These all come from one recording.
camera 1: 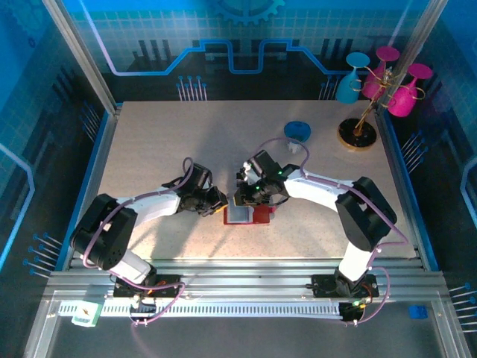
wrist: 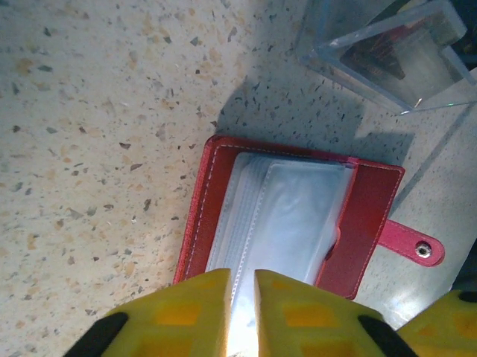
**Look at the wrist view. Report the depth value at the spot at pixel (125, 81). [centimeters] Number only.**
7.9

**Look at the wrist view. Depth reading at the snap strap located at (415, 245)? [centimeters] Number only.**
20.6

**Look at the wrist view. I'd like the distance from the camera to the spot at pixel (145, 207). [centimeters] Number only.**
9.6

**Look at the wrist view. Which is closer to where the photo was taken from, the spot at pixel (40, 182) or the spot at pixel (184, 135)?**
spot at pixel (40, 182)

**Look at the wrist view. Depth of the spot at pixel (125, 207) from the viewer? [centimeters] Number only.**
9.2

